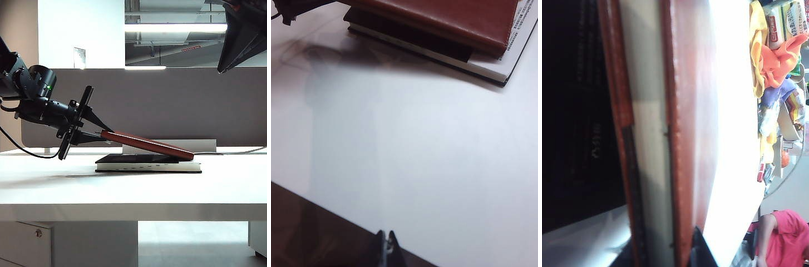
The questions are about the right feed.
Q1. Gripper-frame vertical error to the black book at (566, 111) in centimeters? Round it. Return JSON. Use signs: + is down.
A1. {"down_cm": -3}

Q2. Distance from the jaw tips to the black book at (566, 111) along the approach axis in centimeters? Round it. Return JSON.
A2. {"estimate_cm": 5}

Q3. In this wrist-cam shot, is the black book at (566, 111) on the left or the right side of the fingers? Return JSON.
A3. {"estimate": "left"}

